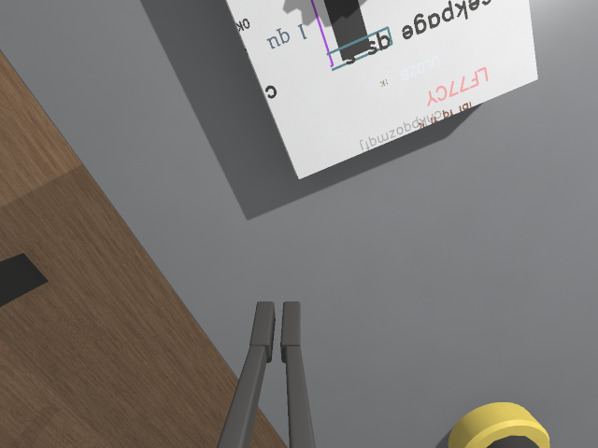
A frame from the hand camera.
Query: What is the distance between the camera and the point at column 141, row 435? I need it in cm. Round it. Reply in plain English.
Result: Along the camera's viewing axis, the point at column 141, row 435 is 133 centimetres out.
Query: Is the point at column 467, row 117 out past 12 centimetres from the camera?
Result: yes
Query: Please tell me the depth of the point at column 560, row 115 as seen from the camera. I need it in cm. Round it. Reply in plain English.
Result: The range from the camera to the point at column 560, row 115 is 18 centimetres.
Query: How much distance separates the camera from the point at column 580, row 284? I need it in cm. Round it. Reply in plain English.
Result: The depth of the point at column 580, row 284 is 22 centimetres.
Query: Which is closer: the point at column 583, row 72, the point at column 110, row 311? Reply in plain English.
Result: Of the point at column 583, row 72 and the point at column 110, row 311, the lower depth value goes to the point at column 583, row 72.
